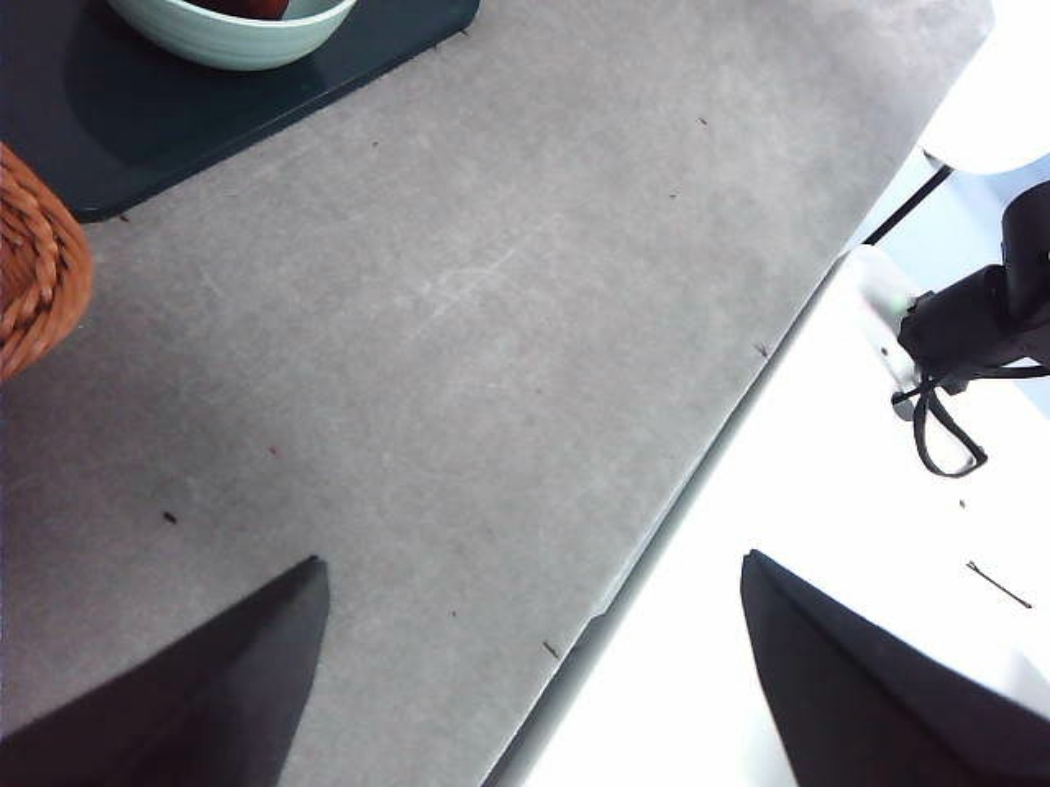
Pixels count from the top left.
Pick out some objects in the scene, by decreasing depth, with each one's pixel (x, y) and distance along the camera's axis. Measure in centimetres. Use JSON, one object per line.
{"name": "black tray", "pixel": [109, 118], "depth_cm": 30.3}
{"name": "light green bowl", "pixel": [194, 33], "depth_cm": 28.8}
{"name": "brown wicker basket", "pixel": [45, 254], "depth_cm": 22.0}

